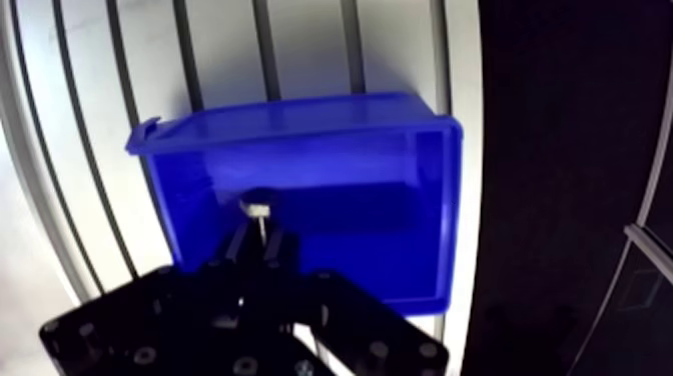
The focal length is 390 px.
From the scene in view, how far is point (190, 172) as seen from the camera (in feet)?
0.75

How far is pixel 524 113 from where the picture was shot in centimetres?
106.4

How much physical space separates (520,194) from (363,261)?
3.779ft

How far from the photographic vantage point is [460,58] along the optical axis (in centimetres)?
20.4

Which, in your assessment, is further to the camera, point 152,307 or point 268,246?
point 268,246

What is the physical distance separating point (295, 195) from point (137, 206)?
12.3cm

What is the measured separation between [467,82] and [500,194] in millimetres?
1100

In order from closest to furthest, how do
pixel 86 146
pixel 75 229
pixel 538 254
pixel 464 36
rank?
pixel 464 36
pixel 86 146
pixel 75 229
pixel 538 254

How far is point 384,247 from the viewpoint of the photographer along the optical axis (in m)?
0.24

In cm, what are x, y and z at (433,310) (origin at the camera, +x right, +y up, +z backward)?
(5.2, -5.8, -18.9)

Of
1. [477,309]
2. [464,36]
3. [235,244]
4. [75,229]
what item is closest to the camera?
[235,244]

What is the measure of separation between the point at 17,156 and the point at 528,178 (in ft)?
4.29

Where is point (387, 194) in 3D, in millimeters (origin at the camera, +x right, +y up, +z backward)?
(34, 2, -241)

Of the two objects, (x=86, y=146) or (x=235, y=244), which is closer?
(x=235, y=244)

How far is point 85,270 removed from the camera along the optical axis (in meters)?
0.30

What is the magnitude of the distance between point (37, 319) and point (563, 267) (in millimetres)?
1637

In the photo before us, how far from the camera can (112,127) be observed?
9.19 inches

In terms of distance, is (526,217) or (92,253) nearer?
(92,253)

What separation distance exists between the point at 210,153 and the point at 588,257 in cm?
159.3

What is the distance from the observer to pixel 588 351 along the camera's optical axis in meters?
1.59

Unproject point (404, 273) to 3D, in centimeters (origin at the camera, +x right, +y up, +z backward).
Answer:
(4.0, -4.2, -21.2)

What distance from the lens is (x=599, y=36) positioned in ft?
3.03

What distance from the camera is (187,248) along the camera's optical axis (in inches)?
9.11
